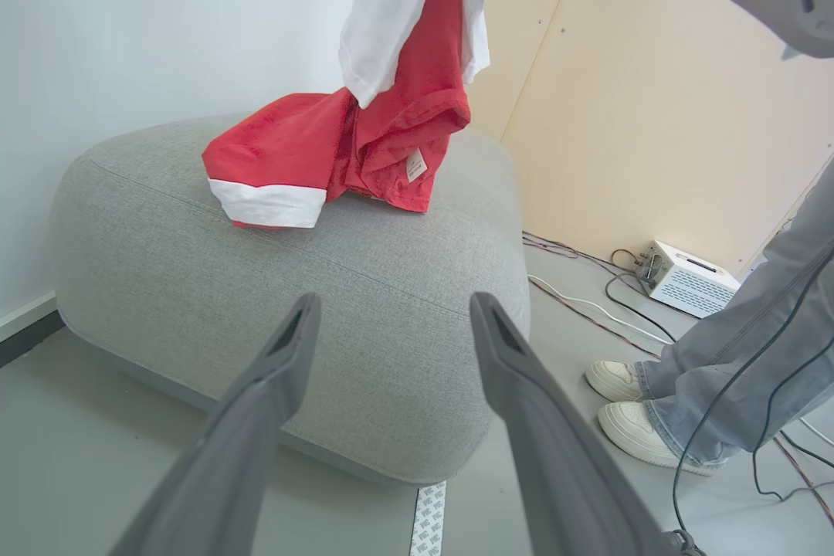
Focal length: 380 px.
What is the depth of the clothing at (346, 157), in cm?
34.8
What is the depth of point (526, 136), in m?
1.423
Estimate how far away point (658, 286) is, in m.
1.368
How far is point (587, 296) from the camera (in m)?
1.271
